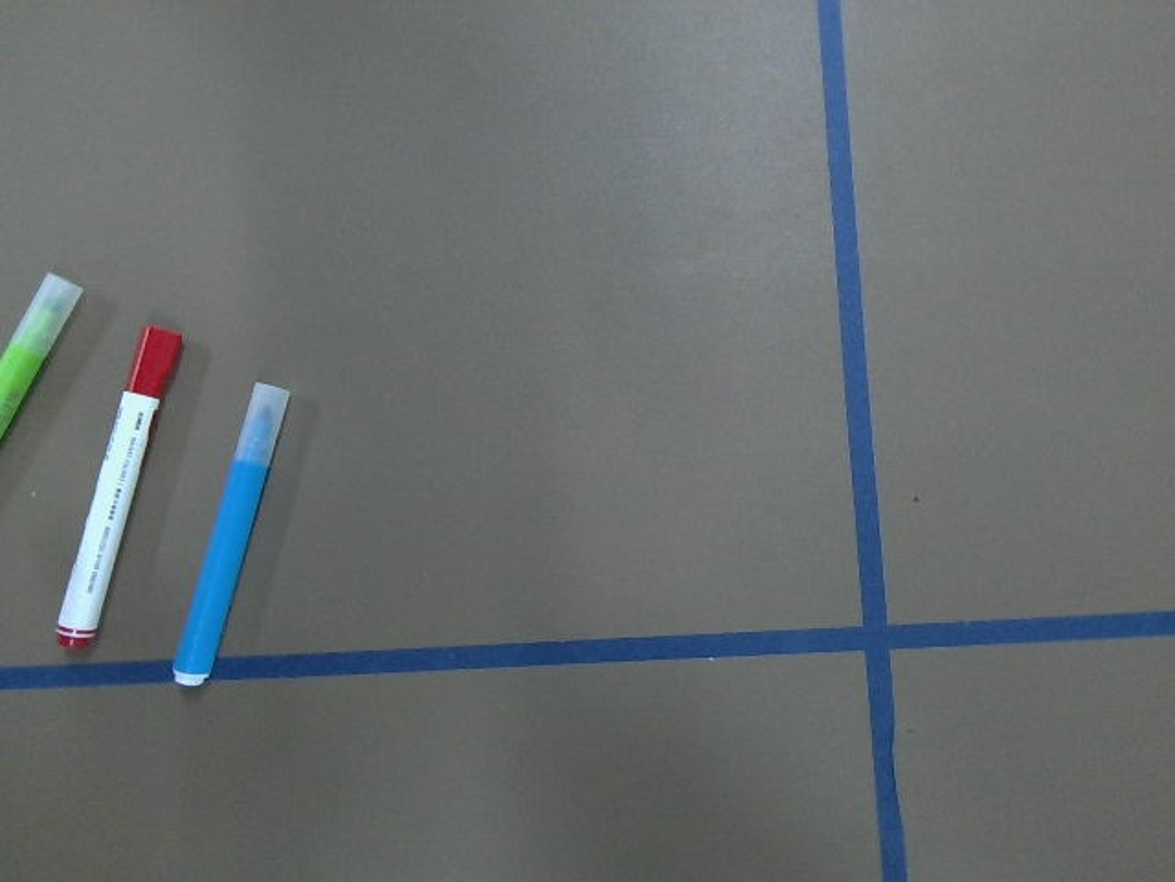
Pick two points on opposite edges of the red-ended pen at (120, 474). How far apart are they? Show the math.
Real size ≈ 14.4 cm
Edges: (69, 647), (164, 329)
Size in the image = √((164 - 69)² + (647 - 329)²) = 332 px
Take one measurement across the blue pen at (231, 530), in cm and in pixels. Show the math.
Real size ≈ 13.2 cm
Edges: (187, 684), (274, 386)
Size in the image = √((274 - 187)² + (684 - 386)²) = 310 px
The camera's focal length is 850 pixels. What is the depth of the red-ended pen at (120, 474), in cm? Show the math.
Distance from the camera = focal length · real size / size in the image = 850 · 14.4 / 332 = 36.9 cm
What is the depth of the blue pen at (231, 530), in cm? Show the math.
Distance from the camera = focal length · real size / size in the image = 850 · 13.2 / 310 = 36.2 cm
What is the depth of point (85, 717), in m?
0.375
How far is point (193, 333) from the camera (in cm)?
38.7
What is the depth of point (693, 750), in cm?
35.7
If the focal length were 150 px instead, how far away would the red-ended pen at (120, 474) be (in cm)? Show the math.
Distance from the camera = focal length · real size / size in the image = 150 · 14.4 / 332 = 6.5 cm
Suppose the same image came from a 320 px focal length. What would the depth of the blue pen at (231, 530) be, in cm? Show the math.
Distance from the camera = focal length · real size / size in the image = 320 · 13.2 / 310 = 13.6 cm
